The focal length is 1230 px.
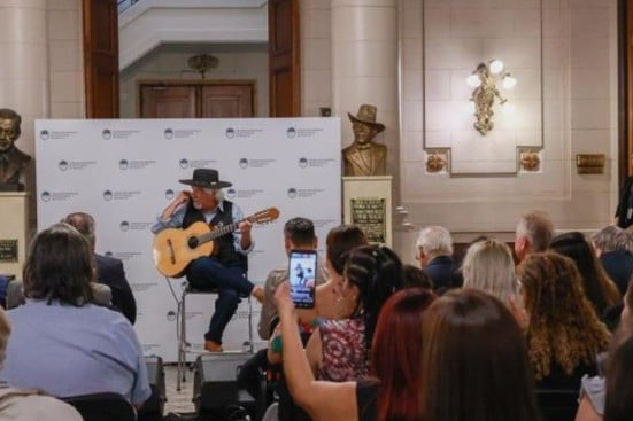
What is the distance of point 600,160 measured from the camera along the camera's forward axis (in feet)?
39.8

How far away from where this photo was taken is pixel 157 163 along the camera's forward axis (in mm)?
9761

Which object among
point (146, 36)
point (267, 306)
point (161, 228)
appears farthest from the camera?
point (146, 36)

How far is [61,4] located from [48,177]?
248cm

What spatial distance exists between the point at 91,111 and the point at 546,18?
4.53 meters

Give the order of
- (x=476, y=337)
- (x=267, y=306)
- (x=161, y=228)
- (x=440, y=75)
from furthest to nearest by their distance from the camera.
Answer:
(x=440, y=75), (x=161, y=228), (x=267, y=306), (x=476, y=337)

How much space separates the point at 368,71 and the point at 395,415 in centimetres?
827

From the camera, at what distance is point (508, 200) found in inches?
476

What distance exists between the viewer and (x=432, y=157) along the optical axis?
39.5ft

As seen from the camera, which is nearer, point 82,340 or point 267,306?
point 82,340

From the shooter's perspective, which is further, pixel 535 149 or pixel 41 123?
pixel 535 149

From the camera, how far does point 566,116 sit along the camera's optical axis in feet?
40.0

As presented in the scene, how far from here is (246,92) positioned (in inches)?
688

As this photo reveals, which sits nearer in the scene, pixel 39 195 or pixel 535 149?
pixel 39 195

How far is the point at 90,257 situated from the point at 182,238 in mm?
4578

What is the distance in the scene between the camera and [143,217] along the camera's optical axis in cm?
976

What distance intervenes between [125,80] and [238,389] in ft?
35.1

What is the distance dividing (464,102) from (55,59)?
3.97 m

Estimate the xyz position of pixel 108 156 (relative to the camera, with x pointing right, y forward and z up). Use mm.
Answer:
(-1659, 9762, 431)

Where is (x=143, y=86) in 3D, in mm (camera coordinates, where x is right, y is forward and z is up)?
(-2425, 17129, 1735)

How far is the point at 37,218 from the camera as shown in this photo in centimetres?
1011

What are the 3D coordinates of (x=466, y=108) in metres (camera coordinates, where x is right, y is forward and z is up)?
(1.47, 12.09, 1.00)

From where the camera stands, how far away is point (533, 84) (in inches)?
479
